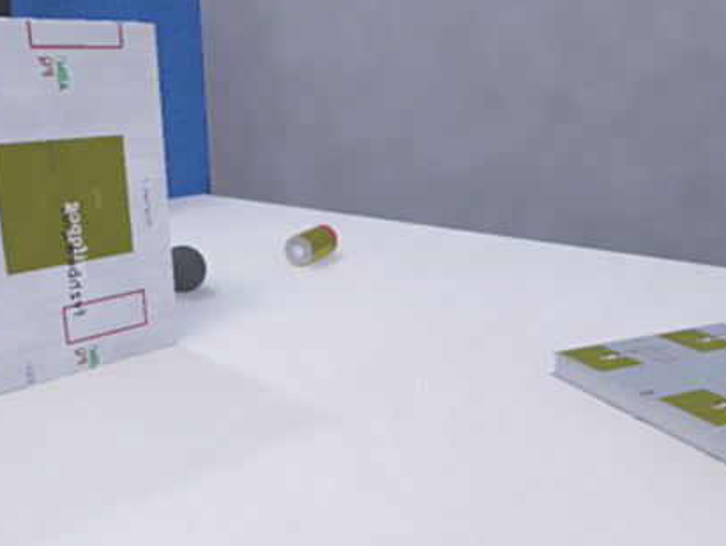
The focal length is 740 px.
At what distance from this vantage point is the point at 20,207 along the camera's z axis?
427mm

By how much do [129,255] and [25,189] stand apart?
0.083 m

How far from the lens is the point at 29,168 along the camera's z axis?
16.84 inches

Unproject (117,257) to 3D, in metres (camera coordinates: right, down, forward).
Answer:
(-0.163, -0.011, 0.480)

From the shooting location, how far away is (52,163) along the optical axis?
1.436 feet

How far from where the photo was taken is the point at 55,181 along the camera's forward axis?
44.1 cm

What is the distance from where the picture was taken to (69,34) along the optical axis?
435mm

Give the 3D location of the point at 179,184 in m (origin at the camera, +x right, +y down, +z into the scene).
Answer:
(-0.307, -0.148, 1.227)

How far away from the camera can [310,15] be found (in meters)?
2.825

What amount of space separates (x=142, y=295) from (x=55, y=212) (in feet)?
0.279

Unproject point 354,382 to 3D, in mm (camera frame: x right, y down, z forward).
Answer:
(-6, 69, 462)

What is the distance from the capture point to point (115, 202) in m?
0.473

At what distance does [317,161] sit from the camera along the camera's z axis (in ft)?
9.708

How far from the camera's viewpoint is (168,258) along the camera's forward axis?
1.674ft
